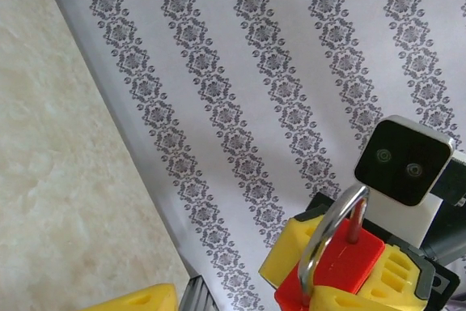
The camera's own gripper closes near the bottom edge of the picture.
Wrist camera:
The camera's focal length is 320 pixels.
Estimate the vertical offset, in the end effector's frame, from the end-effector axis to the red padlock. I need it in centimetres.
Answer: 0.2 cm up.
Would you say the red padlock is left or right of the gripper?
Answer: Right.
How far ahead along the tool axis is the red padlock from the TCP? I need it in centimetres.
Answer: 2.1 cm.
